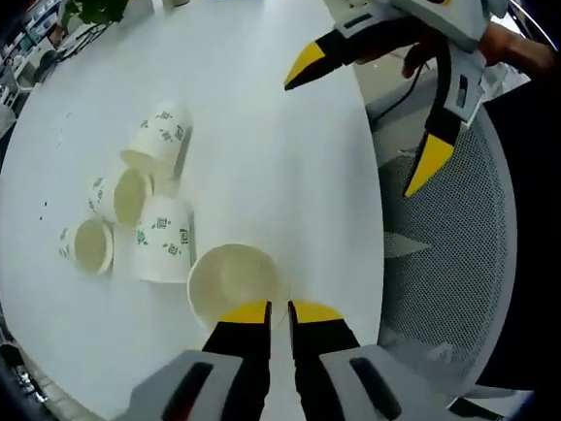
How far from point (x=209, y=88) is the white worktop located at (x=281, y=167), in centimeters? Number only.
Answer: 17.4
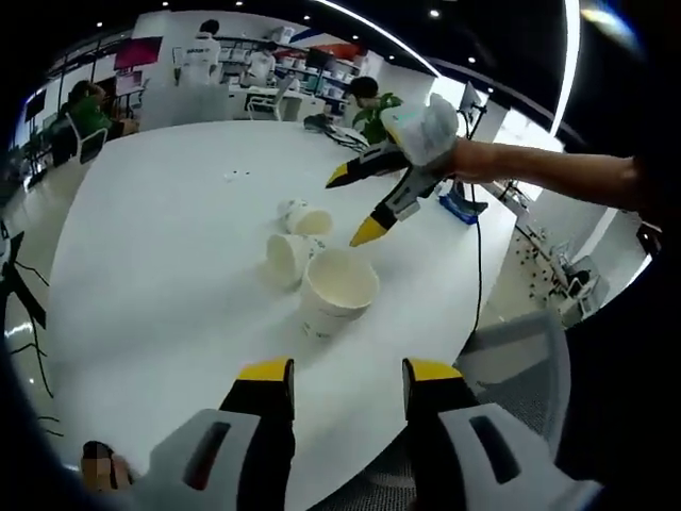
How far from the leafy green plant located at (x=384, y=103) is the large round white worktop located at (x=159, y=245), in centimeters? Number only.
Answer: 82.8
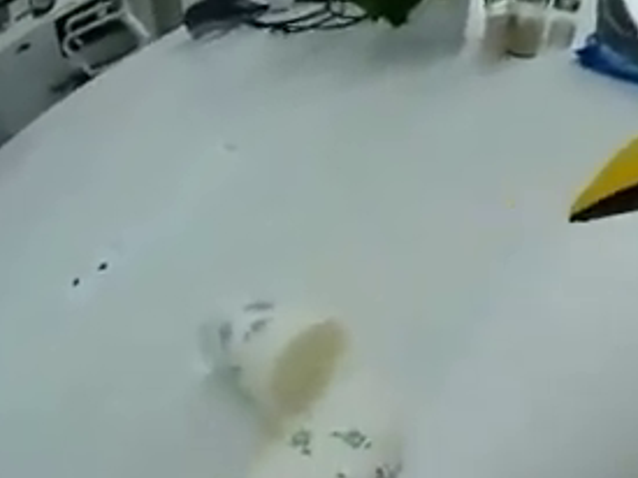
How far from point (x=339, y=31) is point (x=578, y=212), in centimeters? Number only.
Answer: 73.9
